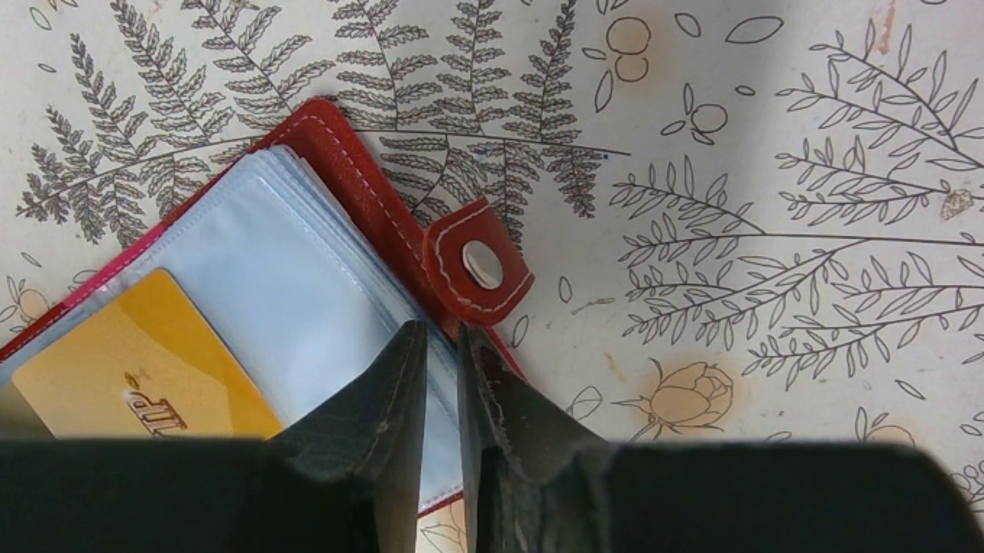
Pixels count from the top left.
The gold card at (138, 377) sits 8.6 centimeters from the gripper's fingertips.
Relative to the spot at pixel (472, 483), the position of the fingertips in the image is higher.
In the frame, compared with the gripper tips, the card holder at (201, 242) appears higher.
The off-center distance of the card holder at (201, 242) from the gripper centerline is 6.0 centimeters to the left.
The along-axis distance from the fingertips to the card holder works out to 2.1 centimeters.
